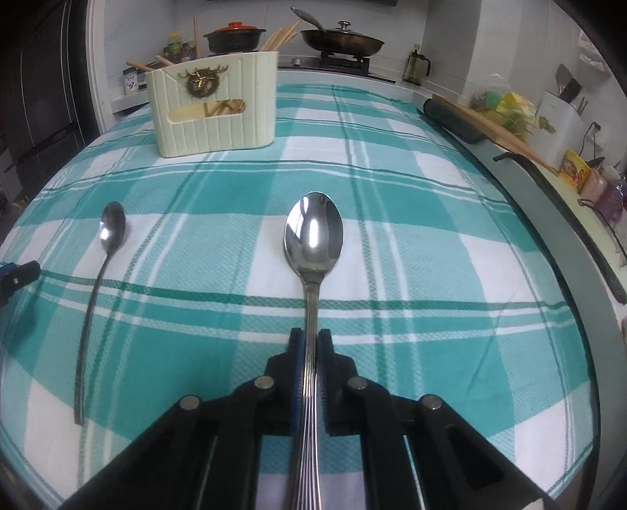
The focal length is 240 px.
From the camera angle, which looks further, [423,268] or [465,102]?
[465,102]

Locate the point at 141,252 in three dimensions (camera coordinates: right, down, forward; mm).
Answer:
(-130, -15, 154)

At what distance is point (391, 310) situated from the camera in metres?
0.14

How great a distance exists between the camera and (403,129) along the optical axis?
37.6cm

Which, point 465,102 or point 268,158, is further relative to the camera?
point 465,102

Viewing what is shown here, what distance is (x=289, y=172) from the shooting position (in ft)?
0.76

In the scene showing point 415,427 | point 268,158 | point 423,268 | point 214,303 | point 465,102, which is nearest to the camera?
point 415,427

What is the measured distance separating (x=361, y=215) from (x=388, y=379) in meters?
0.13

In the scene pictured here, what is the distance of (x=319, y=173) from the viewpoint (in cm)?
23.4

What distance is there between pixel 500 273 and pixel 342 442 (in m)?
0.20

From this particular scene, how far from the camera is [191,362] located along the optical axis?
4.44 inches

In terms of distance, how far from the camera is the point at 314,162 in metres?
0.25

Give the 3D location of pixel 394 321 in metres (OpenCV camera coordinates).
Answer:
(0.052, 0.030, 0.139)

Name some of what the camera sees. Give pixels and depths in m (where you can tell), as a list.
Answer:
- large steel spoon (313, 239): 0.154 m
- cream utensil holder (213, 105): 0.212 m
- pan (341, 39)
- smaller spoon (111, 232): 0.148 m
- wooden board (493, 125)

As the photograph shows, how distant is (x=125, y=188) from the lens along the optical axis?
8.22 inches

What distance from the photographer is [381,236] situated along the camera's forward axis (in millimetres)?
183

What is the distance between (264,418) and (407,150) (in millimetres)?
367

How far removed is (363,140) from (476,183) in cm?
18.4
